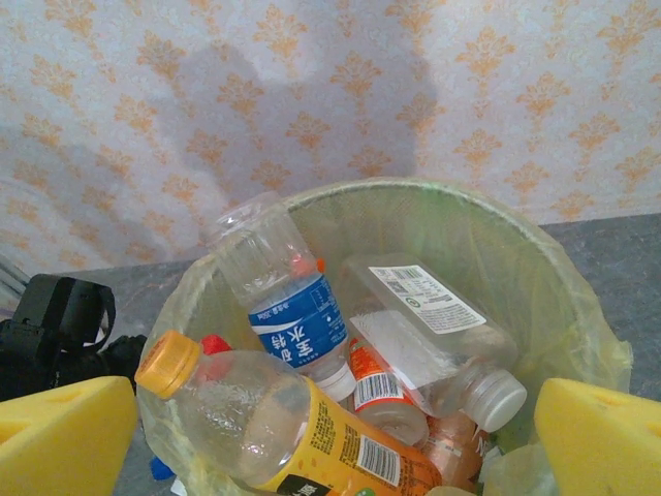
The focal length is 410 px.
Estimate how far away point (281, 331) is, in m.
0.273
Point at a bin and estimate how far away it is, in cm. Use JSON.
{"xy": [497, 257], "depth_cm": 31.3}
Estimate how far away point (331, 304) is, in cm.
28.5
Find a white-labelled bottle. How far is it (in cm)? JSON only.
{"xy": [450, 355], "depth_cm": 27.1}
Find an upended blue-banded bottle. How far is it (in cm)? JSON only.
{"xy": [266, 264], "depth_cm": 27.5}
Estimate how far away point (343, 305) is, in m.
0.347
